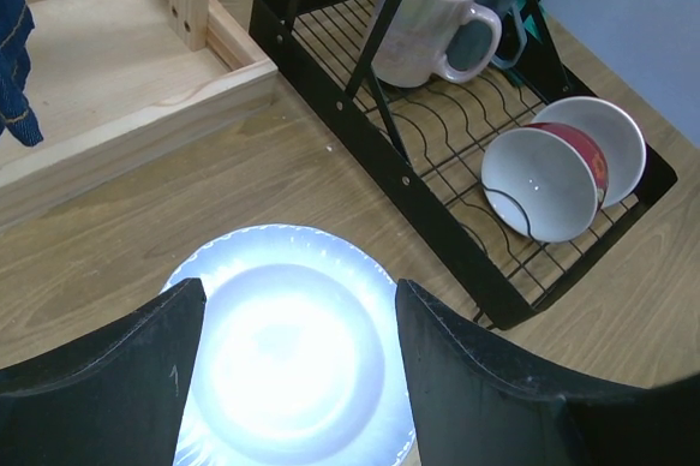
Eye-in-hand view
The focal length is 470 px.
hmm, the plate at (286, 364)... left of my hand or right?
left
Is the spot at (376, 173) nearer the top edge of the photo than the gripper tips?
Yes
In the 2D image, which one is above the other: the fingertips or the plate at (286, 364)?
The fingertips
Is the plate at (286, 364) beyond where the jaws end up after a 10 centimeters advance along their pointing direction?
No
